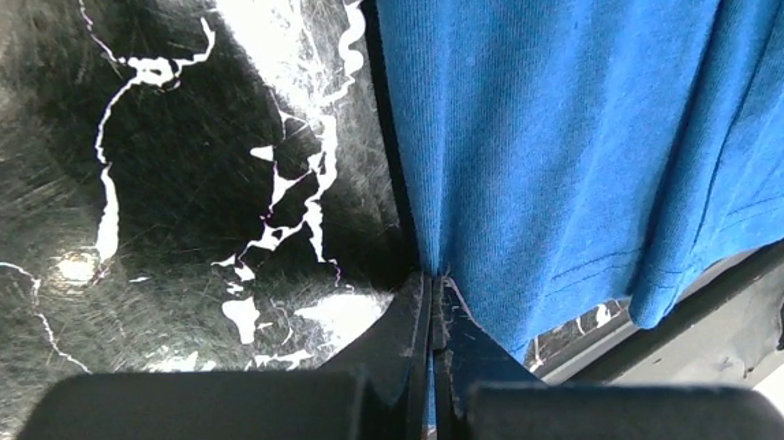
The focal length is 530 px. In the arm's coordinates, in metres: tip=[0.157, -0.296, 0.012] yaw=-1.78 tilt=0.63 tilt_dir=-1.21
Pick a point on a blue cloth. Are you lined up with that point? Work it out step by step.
Blue cloth: pixel (623, 67)
Where the gripper would land if lowered straight down: (424, 284)
Error right in the picture ≈ 0.061 m
Error up in the picture ≈ 0.056 m
Picture right, in the arm's axes = (cos(yaw), sin(yaw)) = (cos(-1.78), sin(-1.78)) = (-0.208, -0.978)
Picture up, in the arm's axes = (-sin(yaw), cos(yaw)) = (0.978, -0.208)
Move = error right × picture right + error up × picture up = 0.061 × (-0.208, -0.978) + 0.056 × (0.978, -0.208) = (0.042, -0.071) m
Goal = tip + move = (0.157, -0.296) + (0.042, -0.071) = (0.199, -0.367) m
Length of the move = √(0.042² + (-0.071)²) = 0.082 m
Lined up (within 0.02 m)? 0.082 ≥ 0.02, so no
